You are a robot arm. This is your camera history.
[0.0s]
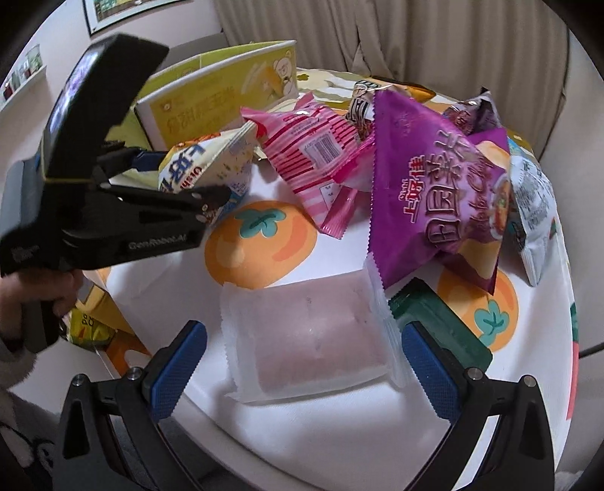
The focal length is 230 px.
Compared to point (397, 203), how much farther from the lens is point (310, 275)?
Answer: 1.8 inches
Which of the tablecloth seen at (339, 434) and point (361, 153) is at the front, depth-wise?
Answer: the tablecloth seen at (339, 434)
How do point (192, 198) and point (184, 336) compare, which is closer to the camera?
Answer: point (184, 336)
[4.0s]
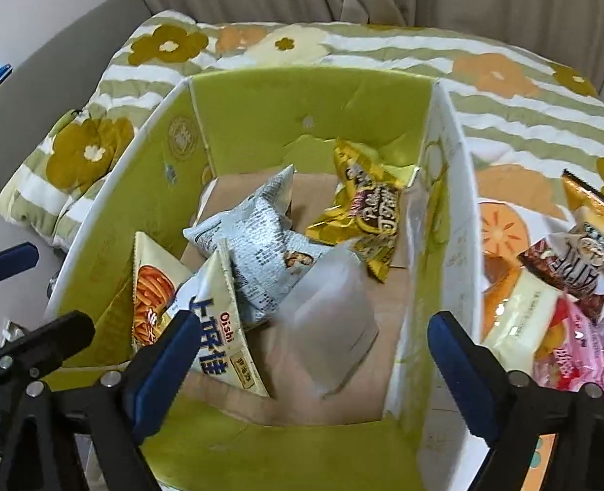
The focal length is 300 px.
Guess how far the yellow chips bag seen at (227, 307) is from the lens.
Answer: 7.8 inches
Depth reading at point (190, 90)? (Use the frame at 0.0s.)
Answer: 6.9 inches
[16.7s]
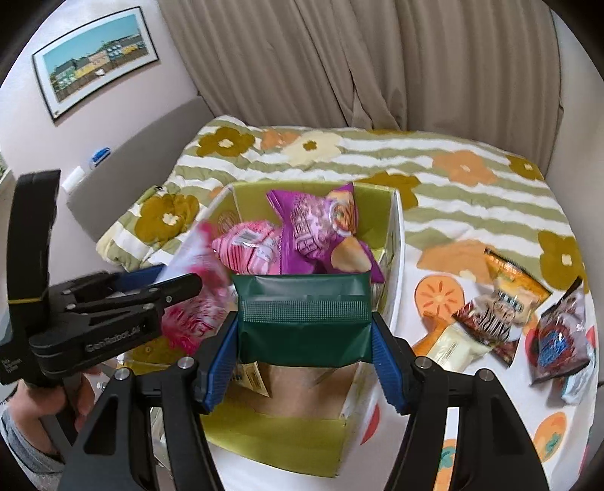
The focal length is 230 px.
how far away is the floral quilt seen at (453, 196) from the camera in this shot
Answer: 25.5 inches
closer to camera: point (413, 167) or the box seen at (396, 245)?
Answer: the box seen at (396, 245)
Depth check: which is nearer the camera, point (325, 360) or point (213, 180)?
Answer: point (325, 360)
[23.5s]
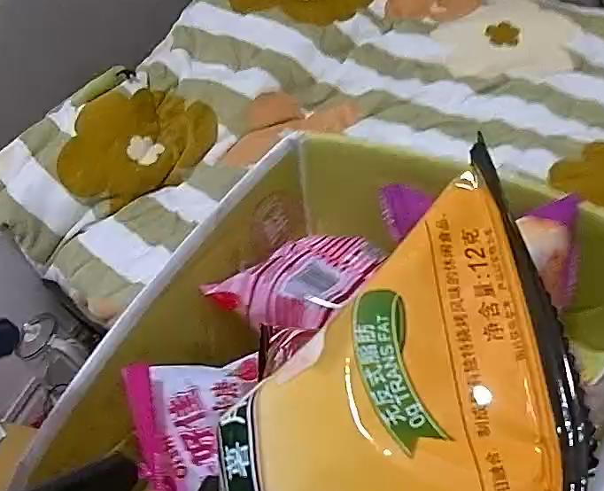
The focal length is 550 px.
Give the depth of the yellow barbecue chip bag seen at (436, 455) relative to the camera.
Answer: 2.9 inches
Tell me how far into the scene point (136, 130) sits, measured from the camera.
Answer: 37.0 inches
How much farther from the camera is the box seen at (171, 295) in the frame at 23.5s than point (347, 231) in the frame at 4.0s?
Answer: 3.3 inches
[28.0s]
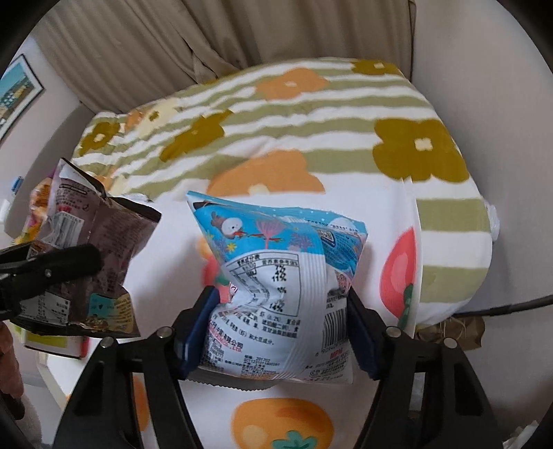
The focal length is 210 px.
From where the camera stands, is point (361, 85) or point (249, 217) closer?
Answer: point (249, 217)
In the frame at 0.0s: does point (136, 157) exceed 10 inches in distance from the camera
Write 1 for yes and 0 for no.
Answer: 0
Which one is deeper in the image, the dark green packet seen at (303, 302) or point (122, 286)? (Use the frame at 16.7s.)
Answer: point (122, 286)
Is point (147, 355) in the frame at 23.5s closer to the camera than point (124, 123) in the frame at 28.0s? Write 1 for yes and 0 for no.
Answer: 1
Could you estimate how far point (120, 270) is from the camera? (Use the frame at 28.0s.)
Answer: 4.4 inches
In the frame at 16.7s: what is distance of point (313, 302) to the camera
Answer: 4.2 inches
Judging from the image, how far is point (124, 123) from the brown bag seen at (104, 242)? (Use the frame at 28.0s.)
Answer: 52.3 inches
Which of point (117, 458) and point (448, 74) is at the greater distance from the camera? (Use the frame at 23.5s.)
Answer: point (448, 74)
